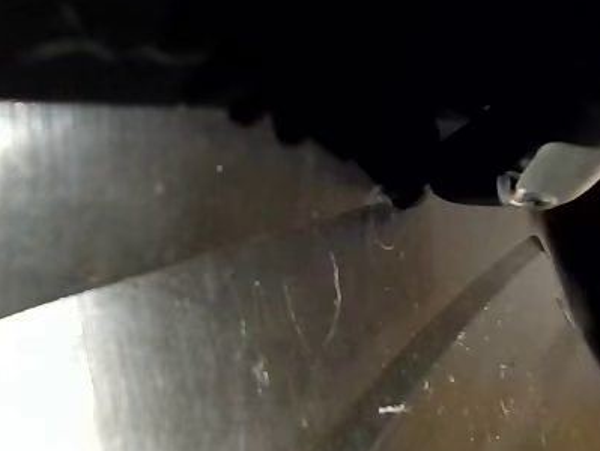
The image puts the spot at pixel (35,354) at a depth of 2.9 in.
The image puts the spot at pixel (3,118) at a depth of 2.9 in.
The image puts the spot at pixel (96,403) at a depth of 3.0 in.
